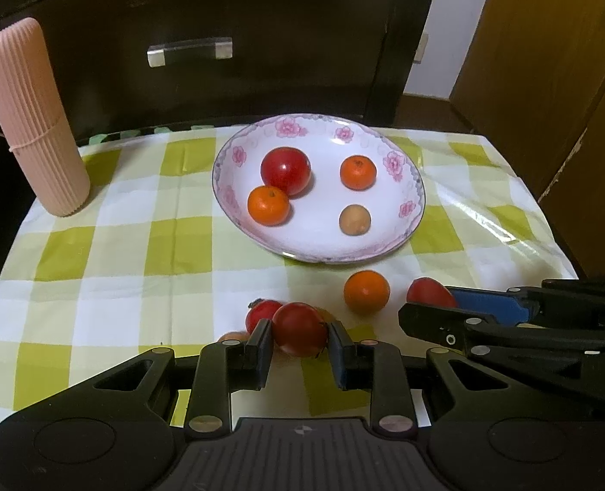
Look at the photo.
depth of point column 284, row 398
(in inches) 7.5 in
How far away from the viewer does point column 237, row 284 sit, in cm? 23.8 cm
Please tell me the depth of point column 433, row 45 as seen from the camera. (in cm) 72.6 cm
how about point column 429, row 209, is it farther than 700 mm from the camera no
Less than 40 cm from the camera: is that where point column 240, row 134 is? yes
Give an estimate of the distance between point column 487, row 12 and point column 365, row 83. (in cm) 65.6 cm
